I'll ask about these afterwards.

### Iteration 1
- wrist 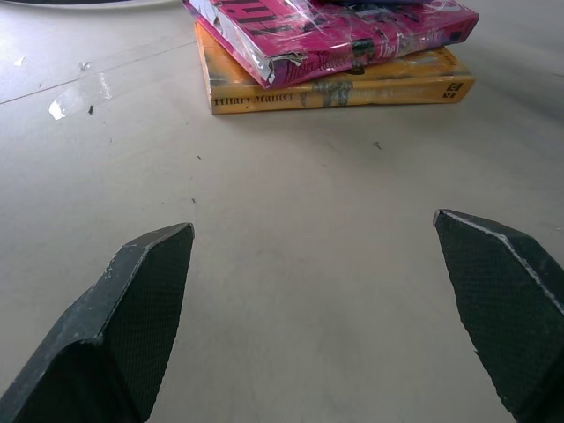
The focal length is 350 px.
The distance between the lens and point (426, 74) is 11.1 inches.
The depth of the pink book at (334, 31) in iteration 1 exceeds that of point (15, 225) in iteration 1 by 3.5 inches.

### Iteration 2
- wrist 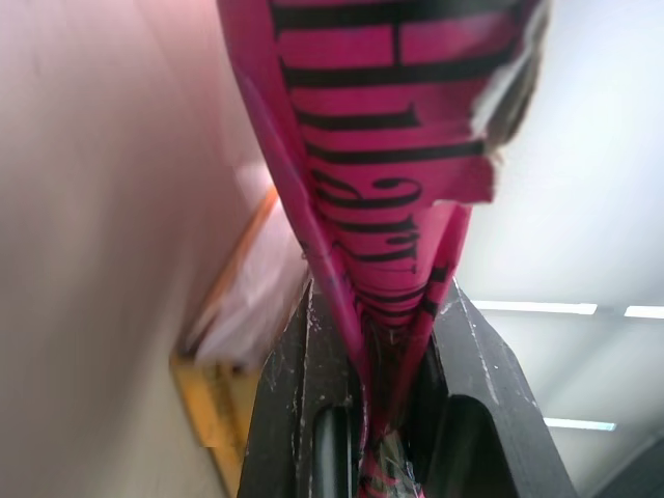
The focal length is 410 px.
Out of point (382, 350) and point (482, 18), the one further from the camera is point (382, 350).
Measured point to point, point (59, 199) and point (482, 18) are 3.2 inches apart.
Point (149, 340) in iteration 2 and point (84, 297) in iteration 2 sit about 0.9 inches from each other.
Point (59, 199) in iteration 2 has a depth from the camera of 3.2 inches.
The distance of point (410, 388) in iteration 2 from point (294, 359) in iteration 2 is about 0.8 inches.
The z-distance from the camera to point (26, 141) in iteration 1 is 8.2 inches.
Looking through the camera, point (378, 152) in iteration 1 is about 9.4 inches away.
